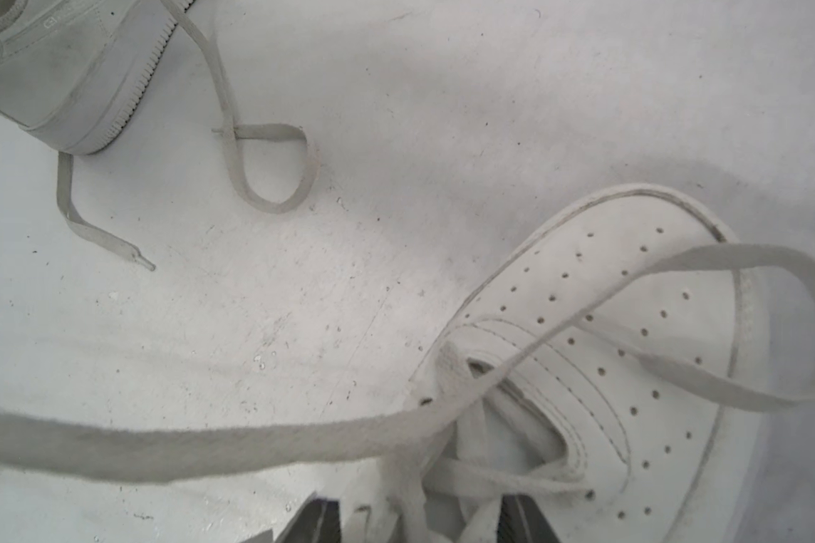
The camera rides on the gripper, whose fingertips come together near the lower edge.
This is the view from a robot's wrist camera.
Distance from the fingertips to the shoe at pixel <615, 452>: 0.068 metres.
